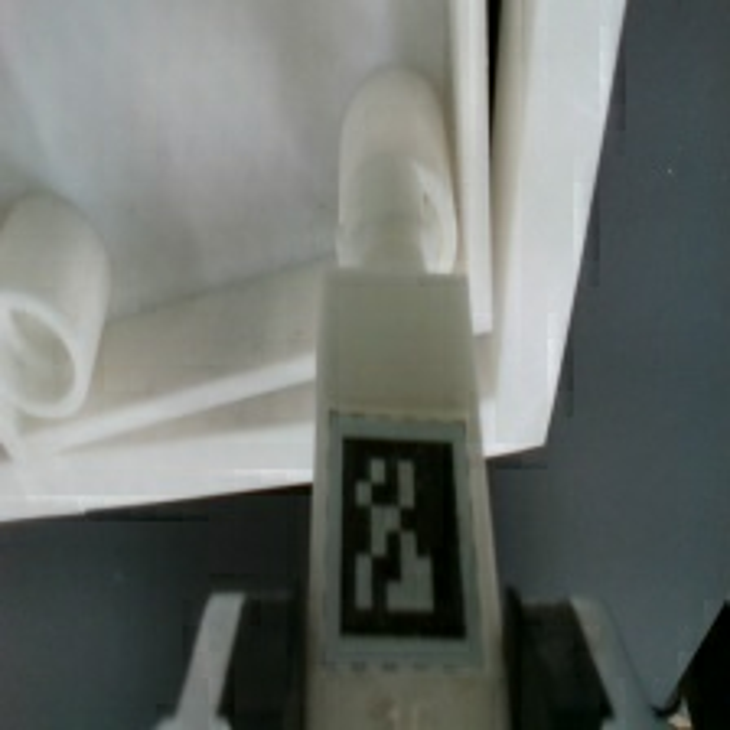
Which of the two, point x=536, y=571 or point x=317, y=57, is further from the camera? Tell me briefly.
Answer: Looks like point x=536, y=571.
Which of the two, point x=239, y=480 or point x=438, y=131, is further from the camera? Tell me briefly.
Answer: Looks like point x=239, y=480.
How far away from the viewer does point x=321, y=187 sit, in centimeters? Answer in a sentence.
Answer: It's about 17.4 centimeters away.
Between point x=438, y=57 and point x=141, y=402, which is nearer the lens? Answer in a sentence.
Answer: Point x=438, y=57 is closer.
